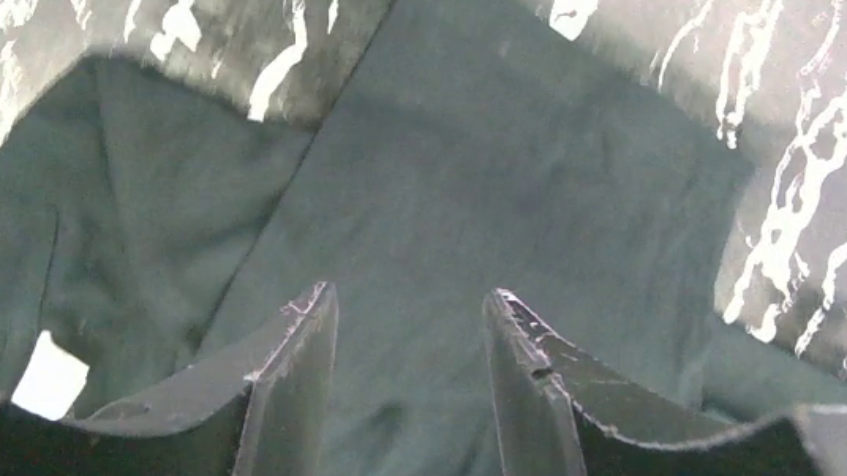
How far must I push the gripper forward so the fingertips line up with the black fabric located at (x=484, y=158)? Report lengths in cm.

10.5 cm

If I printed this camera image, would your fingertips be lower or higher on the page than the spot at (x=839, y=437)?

higher

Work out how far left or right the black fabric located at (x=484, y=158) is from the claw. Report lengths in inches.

1.1 in to the right

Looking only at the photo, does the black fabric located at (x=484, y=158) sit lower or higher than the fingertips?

higher

